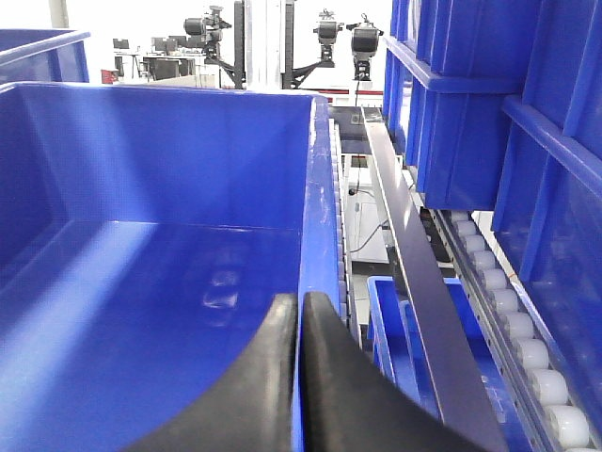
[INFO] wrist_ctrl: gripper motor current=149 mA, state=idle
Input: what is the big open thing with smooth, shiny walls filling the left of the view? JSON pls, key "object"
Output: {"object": "blue plastic bin"}
Input: Which of the blue bin at (321, 246) and the steel rail at (405, 254) is closer to the fingertips of the robot arm?
Output: the blue bin
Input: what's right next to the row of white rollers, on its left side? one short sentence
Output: A long grey metal rail runs along the left of the white rollers.
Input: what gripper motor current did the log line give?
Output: 149 mA
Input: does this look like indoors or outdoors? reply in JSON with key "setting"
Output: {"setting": "indoors"}
